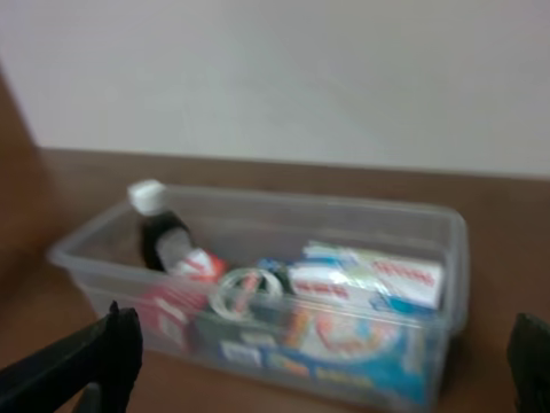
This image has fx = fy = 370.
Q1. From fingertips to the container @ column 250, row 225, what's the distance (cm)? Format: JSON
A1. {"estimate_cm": 29}

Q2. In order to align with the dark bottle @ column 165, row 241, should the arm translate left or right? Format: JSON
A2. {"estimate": "left"}

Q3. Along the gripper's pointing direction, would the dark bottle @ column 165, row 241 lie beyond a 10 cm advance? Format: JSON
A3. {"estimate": true}

